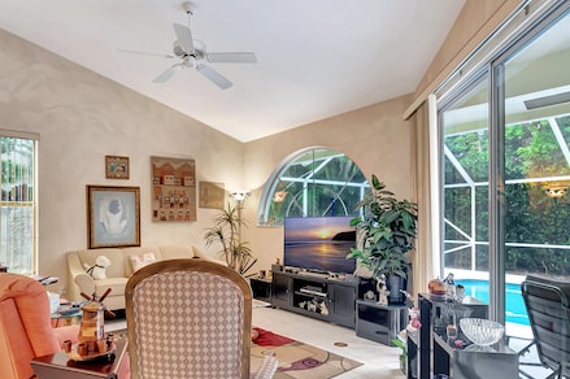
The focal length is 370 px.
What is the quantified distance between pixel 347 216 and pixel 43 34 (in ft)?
15.0

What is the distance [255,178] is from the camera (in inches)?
269

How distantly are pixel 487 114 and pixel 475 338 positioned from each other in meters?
1.78

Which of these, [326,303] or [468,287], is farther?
[326,303]

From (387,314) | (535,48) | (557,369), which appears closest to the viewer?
(557,369)

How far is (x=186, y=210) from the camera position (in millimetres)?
6273

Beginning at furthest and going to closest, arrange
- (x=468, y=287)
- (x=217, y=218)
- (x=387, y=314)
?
(x=217, y=218) > (x=387, y=314) > (x=468, y=287)

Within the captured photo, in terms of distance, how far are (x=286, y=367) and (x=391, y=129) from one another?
307 centimetres

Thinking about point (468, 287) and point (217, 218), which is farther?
point (217, 218)

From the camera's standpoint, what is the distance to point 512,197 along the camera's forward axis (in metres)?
2.69

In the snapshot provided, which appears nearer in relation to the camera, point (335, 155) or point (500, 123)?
point (500, 123)

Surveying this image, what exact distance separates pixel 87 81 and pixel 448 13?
4.66 m

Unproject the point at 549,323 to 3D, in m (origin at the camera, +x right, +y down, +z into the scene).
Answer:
(1.44, 0.75, 2.21)

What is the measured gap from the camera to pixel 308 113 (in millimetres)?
5600

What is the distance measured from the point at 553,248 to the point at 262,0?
2857mm

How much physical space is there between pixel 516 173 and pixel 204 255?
4858mm

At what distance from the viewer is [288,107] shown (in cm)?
546

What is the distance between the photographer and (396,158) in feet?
15.6

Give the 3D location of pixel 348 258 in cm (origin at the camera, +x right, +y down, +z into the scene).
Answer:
(77, 89, 476)

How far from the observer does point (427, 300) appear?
2.69 meters

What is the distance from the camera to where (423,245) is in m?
3.99

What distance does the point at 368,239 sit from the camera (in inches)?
168

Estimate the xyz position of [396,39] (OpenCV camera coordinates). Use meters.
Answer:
(1.00, -1.37, 3.76)
